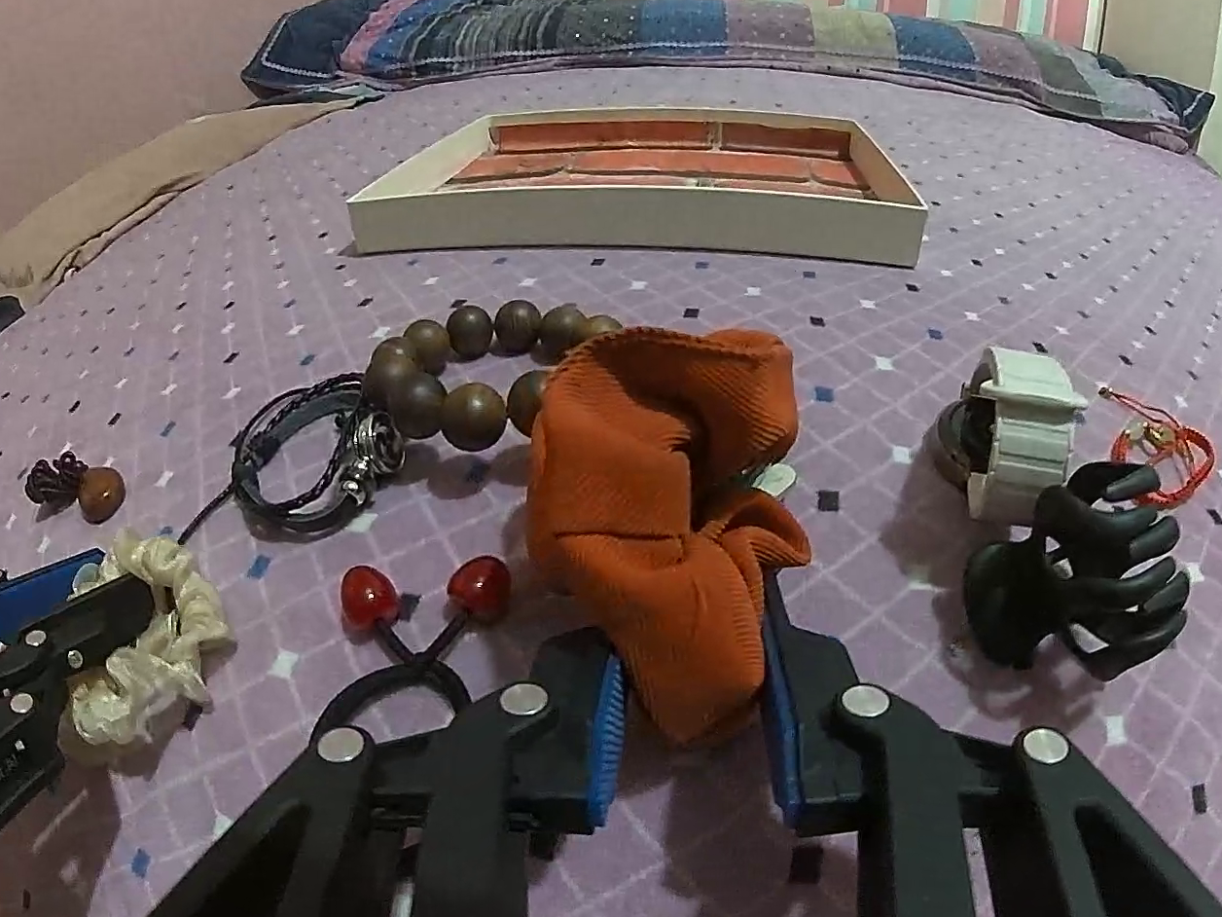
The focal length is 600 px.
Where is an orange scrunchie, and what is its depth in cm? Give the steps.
Pixel: (657, 493)
Opposite edges: (648, 327), (687, 744)
Apparent size = √((687 - 648)² + (744 - 327)²) = 419 px
Actual size ≈ 7.0 cm
Distance = focal length · actual size / apparent size = 600 · 7.0 / 419 = 10.0 cm
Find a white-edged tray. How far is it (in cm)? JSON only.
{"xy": [628, 225], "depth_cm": 29.8}
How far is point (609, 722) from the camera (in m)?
0.08
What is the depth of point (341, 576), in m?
0.14
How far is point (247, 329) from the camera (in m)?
0.25
